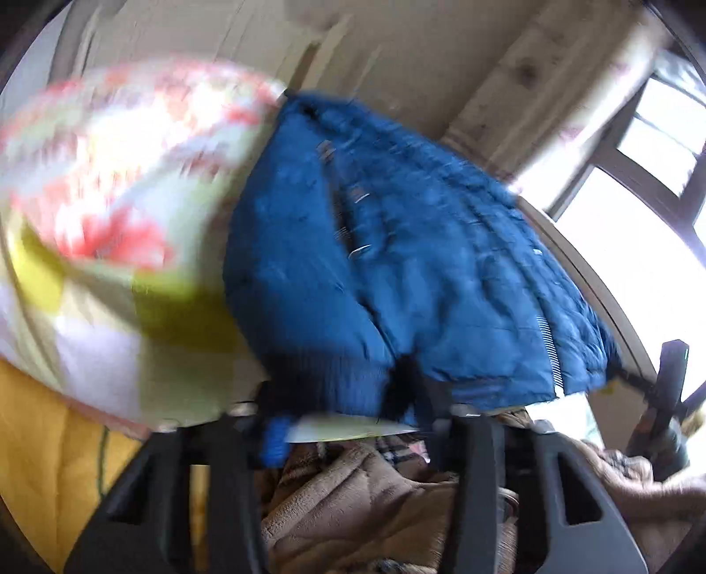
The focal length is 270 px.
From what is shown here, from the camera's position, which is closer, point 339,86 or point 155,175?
point 155,175

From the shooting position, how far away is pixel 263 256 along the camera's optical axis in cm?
10.8

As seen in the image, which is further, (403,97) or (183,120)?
(403,97)

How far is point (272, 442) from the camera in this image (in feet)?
0.229

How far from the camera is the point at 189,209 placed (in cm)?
13.6

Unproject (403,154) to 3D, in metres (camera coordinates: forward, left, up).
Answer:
(0.344, -0.068, 0.192)

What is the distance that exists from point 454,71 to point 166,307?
4.920ft

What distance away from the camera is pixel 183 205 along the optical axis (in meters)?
0.136

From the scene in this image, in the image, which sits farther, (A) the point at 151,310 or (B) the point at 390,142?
(B) the point at 390,142

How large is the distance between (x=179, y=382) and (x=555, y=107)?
40.78 inches

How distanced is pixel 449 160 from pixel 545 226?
487mm

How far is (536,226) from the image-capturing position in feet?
2.255

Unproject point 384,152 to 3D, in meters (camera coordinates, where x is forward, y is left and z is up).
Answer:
(0.323, -0.039, 0.183)

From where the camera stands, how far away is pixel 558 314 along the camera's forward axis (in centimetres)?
22.1

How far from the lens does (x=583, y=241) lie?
89.2 centimetres

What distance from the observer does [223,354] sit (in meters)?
0.125

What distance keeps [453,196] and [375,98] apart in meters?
1.100
